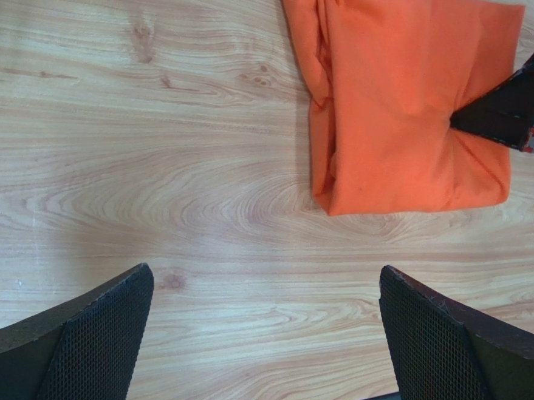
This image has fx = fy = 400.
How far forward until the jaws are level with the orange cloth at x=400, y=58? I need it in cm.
24.2 cm.
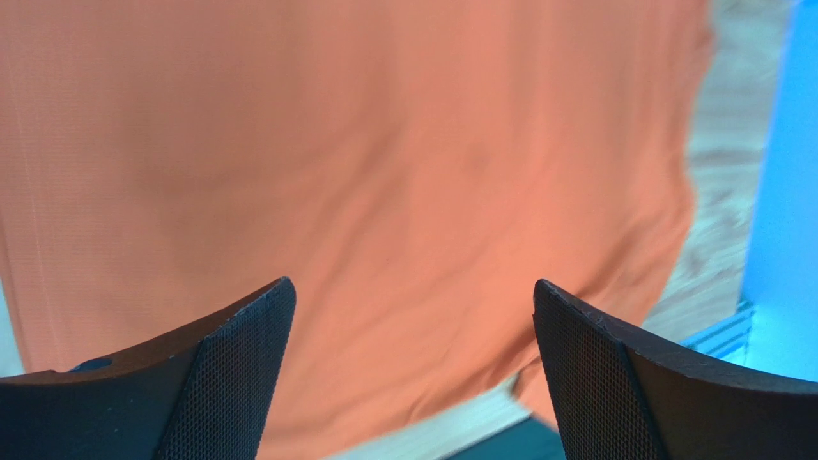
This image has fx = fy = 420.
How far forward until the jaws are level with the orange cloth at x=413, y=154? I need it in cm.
14.9 cm.
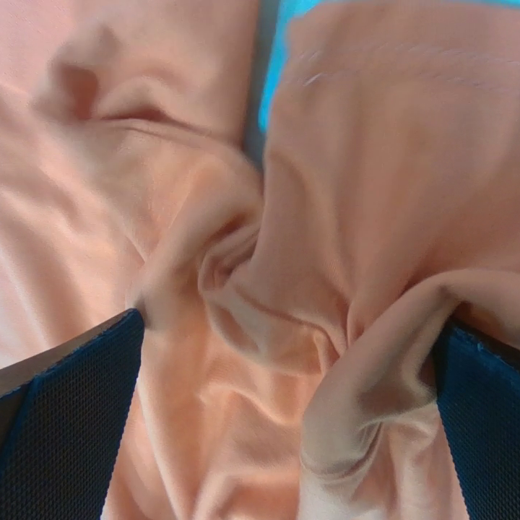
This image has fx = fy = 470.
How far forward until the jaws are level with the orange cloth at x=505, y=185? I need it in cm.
1.2 cm.
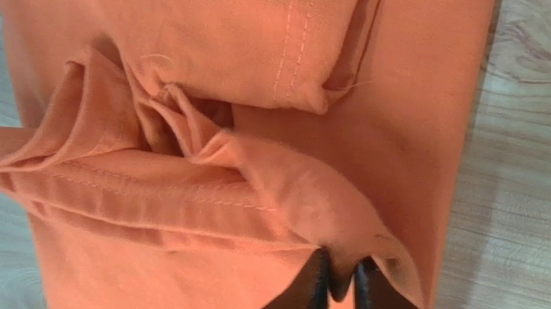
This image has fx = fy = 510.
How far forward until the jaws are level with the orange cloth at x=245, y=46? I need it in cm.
5.9 cm.
